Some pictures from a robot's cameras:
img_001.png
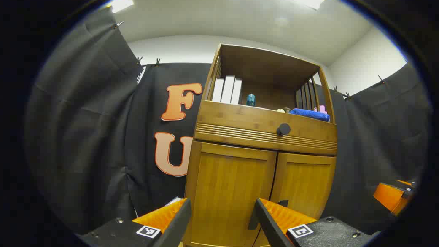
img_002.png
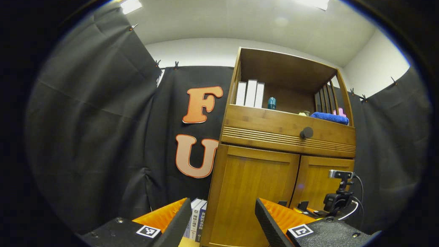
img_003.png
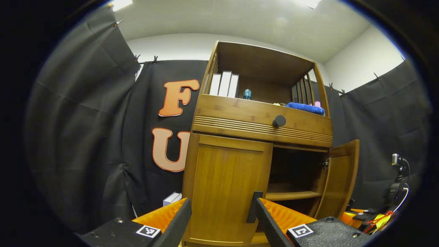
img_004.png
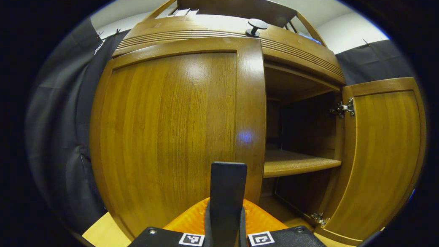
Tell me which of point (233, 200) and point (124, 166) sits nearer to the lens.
point (233, 200)
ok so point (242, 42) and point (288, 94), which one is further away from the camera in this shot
point (288, 94)
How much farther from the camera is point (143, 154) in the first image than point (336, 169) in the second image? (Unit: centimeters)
49.6 centimetres
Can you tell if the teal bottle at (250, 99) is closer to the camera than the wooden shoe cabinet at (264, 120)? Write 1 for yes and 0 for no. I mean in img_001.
0
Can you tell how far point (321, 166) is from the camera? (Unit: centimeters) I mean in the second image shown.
roughly 34.5 centimetres
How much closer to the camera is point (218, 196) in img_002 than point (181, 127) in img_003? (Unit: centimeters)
44.3 centimetres
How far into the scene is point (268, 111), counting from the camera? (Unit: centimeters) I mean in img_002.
roughly 43.5 centimetres
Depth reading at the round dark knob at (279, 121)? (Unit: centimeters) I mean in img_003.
roughly 39.2 centimetres
